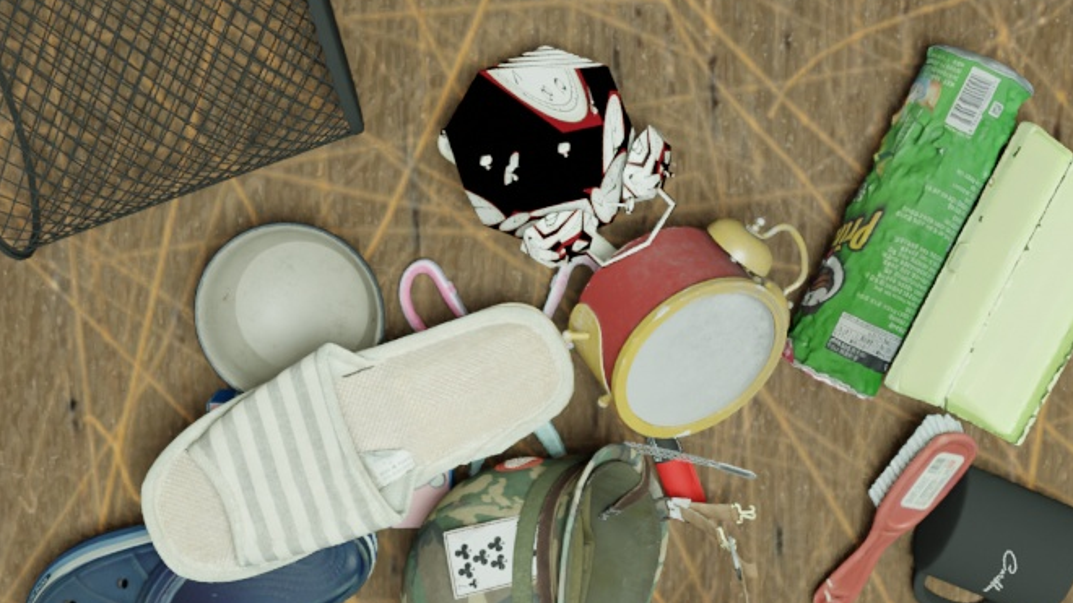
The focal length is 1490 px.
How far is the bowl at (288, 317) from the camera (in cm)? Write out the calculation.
Edges: (198, 339), (375, 276)
True size parallel to the image plane: about 11.9 cm
Size in pixels = sqrt((375 - 198)^2 + (339 - 276)^2) = 188 px
Depth = focal length * true size / size in pixels = 1490 * 11.9 / 188 = 94.3 cm
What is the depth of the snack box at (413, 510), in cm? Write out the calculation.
Edges: (206, 407), (442, 498)
True size parallel to the image plane: about 16.5 cm
Size in pixels = sqrt((442 - 206)^2 + (498 - 407)^2) = 253 px
Depth = focal length * true size / size in pixels = 1490 * 16.5 / 253 = 97.2 cm
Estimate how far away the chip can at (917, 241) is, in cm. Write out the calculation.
Edges: (987, 57), (820, 381)
True size parallel to the image plane: about 23.1 cm
Size in pixels = sqrt((987 - 820)^2 + (381 - 57)^2) = 365 px
Depth = focal length * true size / size in pixels = 1490 * 23.1 / 365 = 94.3 cm
